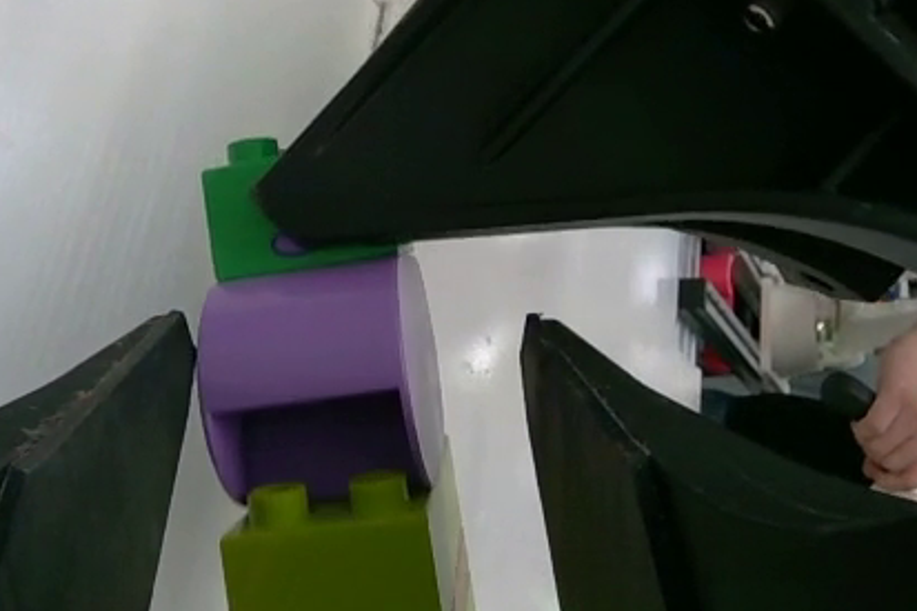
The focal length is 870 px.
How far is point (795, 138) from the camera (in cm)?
12.7
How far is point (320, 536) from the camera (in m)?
0.125
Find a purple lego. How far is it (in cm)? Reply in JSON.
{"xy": [318, 363], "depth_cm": 12.8}
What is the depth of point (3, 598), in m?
0.080
